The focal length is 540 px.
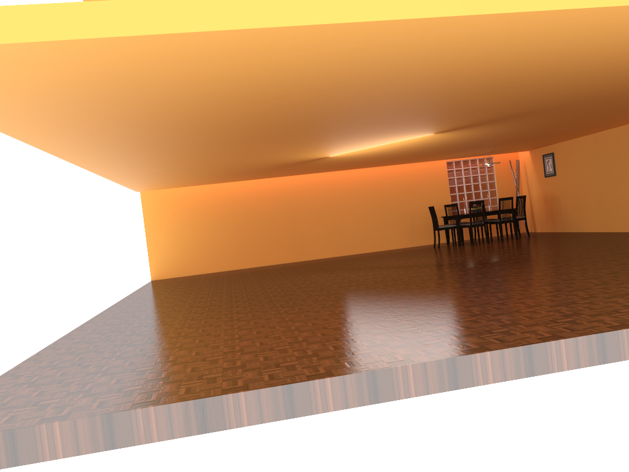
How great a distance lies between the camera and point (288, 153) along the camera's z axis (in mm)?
7315

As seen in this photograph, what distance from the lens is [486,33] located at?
3.10 metres

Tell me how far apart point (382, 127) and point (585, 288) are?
108 inches

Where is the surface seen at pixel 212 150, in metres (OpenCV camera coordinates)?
(-1.17, -0.98, 6.21)

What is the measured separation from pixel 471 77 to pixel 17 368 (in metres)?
3.90

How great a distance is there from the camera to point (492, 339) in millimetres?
3026

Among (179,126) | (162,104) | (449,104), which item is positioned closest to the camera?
(162,104)

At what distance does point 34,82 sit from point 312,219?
828cm

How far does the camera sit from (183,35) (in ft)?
8.46

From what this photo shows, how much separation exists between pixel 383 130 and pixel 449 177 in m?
5.77

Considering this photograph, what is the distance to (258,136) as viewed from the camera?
222 inches

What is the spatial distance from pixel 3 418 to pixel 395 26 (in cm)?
275

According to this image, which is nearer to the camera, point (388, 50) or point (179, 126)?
point (388, 50)

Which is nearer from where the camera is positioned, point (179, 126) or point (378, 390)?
point (378, 390)

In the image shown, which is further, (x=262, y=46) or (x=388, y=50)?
(x=388, y=50)

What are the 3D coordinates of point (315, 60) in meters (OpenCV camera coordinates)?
(0.01, -1.04, 3.23)

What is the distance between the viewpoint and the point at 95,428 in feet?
8.19

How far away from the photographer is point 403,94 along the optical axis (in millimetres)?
4451

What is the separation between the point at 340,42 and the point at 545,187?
925cm

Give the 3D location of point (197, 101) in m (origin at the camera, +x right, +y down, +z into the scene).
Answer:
(-0.83, -0.96, 3.86)

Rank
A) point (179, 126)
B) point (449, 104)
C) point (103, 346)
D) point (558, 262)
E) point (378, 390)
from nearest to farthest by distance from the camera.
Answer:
point (378, 390), point (103, 346), point (179, 126), point (449, 104), point (558, 262)

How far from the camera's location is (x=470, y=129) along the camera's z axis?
702 centimetres

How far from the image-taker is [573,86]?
4962 mm
